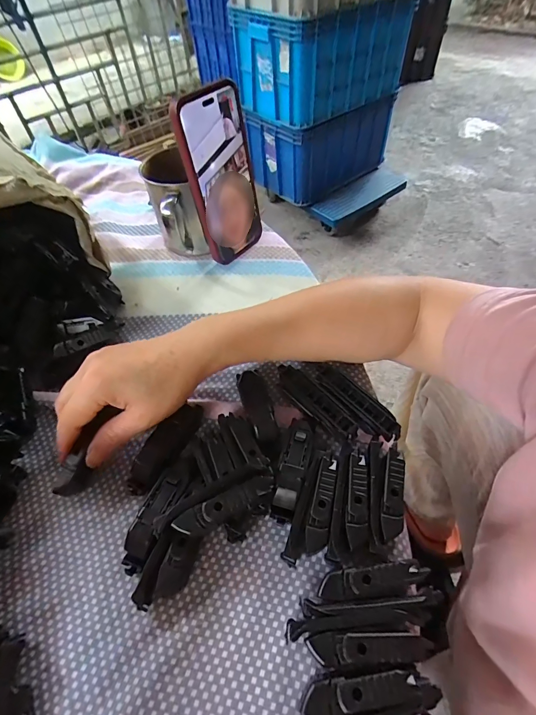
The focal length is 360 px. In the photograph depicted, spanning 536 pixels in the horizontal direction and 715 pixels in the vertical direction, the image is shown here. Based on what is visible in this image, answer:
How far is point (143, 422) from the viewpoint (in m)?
0.25

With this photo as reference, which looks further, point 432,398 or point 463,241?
point 463,241

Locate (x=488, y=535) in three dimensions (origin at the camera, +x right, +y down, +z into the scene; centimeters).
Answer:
(19.0, 15.3, 30.9)

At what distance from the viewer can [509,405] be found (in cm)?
26.0

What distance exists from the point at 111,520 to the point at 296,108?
1.58m

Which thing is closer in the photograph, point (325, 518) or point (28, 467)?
point (325, 518)

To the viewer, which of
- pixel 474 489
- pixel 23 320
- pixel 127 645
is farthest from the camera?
pixel 474 489

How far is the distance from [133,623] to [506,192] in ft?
8.35

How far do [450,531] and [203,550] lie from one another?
0.55m

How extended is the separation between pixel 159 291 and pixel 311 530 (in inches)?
11.32

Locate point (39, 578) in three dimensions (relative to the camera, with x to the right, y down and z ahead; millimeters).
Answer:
(-151, 146, 237)

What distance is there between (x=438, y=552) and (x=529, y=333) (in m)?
0.54

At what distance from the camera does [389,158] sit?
200.1cm

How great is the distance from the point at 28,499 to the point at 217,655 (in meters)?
0.17

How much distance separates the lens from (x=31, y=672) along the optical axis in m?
0.21

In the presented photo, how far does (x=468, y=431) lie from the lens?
399mm

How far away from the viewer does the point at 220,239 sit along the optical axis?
1.316 feet

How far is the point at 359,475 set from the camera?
0.804ft

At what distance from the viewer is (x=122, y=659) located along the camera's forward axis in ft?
0.69

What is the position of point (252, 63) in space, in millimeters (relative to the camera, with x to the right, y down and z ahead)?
(-63, -1182, 1443)

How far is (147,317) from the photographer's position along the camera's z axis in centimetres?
37.3

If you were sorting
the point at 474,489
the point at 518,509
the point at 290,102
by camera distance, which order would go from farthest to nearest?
the point at 290,102
the point at 474,489
the point at 518,509

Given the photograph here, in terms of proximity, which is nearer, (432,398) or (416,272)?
(432,398)
